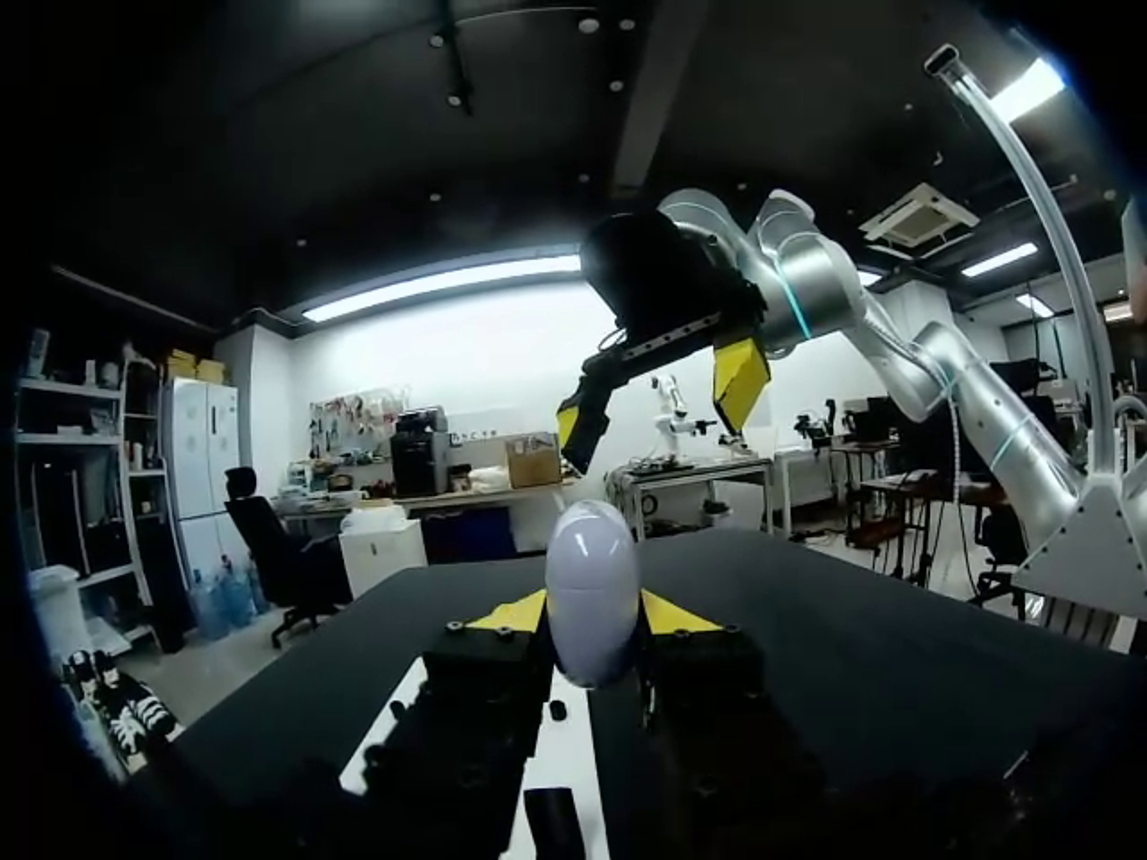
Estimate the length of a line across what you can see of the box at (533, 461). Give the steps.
True span ≈ 34.2 cm
Endpoints: (529, 433), (537, 485)
Span in the image = √((537 - 529)² + (485 - 433)²) = 53 px
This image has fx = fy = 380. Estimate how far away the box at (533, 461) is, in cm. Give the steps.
Distance from the camera = focal length · true span / span in the image = 380 · 34.2 / 53 = 245.2 cm
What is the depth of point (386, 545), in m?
1.864
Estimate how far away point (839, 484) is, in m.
3.143
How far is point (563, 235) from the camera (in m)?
2.806
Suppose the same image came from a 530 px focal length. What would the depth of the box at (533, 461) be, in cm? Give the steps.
Distance from the camera = focal length · true span / span in the image = 530 · 34.2 / 53 = 342.0 cm
